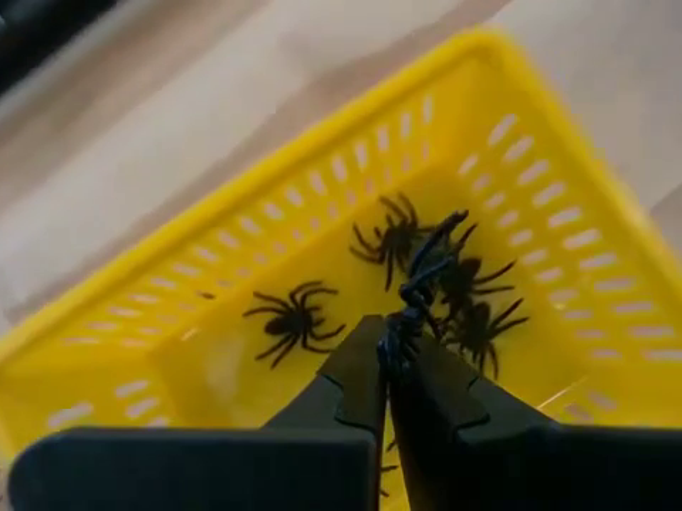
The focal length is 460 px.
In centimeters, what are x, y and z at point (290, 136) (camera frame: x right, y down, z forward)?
(-1.8, -4.3, 16.7)

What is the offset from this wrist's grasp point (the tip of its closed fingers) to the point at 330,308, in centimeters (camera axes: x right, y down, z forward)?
(-1.5, -0.2, 4.8)

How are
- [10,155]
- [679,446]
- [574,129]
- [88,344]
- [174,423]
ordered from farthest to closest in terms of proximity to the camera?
[10,155]
[174,423]
[88,344]
[574,129]
[679,446]

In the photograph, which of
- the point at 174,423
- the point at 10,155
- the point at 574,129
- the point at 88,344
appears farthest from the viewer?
the point at 10,155

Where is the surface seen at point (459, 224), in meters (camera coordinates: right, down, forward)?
(0.040, -0.010, 0.155)

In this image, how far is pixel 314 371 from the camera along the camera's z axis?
0.515ft

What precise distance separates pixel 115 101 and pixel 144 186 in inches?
1.39

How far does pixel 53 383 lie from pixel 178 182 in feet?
0.26

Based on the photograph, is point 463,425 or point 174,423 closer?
point 463,425

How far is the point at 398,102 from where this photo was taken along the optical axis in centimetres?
10.9

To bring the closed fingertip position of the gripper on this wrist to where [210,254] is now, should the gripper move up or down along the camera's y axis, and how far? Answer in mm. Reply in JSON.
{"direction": "up", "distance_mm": 20}

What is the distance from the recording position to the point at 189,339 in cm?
16.0

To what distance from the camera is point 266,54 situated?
6.72 inches

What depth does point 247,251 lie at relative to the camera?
137 mm

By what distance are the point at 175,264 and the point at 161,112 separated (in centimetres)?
8.0

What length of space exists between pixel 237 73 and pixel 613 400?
172 mm

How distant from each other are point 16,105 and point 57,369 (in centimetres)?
11.4

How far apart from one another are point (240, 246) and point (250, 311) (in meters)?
0.04

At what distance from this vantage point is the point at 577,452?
0.04m

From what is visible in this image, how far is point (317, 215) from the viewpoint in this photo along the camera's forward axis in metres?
0.14

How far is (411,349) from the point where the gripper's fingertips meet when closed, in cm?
2.5

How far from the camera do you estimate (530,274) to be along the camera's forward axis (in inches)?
5.85

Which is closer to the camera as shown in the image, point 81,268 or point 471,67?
point 471,67

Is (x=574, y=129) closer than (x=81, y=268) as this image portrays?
Yes

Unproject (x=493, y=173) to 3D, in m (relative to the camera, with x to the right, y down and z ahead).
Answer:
(0.046, -0.025, 0.138)

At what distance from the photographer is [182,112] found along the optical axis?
0.562 feet

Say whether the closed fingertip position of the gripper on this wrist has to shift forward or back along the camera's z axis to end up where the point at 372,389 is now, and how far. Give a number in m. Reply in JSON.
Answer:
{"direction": "back", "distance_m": 0.040}
